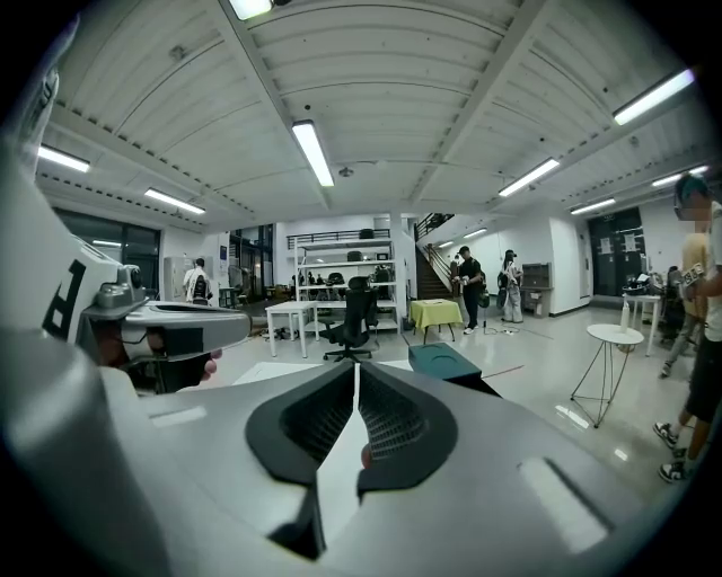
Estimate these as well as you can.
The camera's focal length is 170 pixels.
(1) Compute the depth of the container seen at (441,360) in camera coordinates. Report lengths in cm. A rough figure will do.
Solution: 49cm
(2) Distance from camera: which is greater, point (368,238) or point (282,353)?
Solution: Point (368,238)
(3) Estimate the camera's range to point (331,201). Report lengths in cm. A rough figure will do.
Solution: 360cm
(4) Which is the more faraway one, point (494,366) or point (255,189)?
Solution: Point (255,189)
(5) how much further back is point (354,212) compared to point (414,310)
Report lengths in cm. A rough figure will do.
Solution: 91cm
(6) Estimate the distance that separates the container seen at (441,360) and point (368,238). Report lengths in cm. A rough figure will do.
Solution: 299cm
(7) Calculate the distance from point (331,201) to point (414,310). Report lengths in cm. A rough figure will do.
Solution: 291cm
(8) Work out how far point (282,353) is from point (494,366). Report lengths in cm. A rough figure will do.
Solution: 300cm
